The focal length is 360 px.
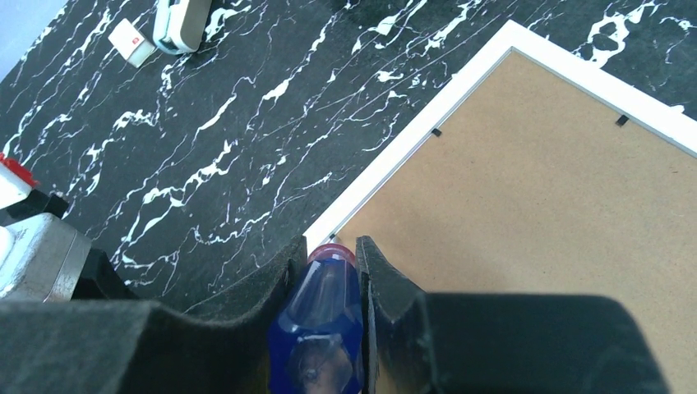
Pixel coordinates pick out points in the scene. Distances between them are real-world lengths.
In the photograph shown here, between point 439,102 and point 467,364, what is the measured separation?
251mm

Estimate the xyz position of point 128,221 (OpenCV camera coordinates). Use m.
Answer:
(-0.218, 0.020, 0.350)

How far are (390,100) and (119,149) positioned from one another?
0.297 m

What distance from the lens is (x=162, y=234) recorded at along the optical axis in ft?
1.087

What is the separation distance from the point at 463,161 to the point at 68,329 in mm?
237

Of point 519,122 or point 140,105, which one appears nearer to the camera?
point 519,122

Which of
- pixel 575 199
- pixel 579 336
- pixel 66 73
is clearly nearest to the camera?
pixel 579 336

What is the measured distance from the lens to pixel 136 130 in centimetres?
37.6

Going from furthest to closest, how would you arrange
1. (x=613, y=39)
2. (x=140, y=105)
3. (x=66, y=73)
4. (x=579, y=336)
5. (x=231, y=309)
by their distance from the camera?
(x=66, y=73), (x=140, y=105), (x=613, y=39), (x=231, y=309), (x=579, y=336)

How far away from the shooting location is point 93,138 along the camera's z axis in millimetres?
399

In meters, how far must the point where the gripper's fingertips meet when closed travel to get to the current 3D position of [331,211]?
0.124

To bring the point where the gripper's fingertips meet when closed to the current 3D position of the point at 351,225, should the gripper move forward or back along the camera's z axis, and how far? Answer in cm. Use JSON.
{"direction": "forward", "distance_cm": 11.0}

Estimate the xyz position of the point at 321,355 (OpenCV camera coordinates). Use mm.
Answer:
(-7, 41, 94)

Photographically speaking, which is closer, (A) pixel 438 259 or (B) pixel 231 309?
(B) pixel 231 309

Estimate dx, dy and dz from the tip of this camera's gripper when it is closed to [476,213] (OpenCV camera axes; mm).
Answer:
(90, -9, 82)

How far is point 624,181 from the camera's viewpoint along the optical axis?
0.210m

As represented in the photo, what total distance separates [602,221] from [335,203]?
0.173 m

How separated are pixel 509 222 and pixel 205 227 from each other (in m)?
0.246

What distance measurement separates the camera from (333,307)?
4.16 inches

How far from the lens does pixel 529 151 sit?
23.1 cm

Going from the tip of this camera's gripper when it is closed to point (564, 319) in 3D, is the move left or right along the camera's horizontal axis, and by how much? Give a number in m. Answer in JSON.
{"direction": "right", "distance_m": 0.028}

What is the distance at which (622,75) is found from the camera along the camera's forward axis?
229 millimetres

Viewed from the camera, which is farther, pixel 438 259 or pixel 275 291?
pixel 438 259

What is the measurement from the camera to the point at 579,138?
225mm

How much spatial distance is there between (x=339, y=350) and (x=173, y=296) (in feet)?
0.878

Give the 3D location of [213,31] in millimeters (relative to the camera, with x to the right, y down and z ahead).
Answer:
(-142, -177, 370)

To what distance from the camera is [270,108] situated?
32.1 cm
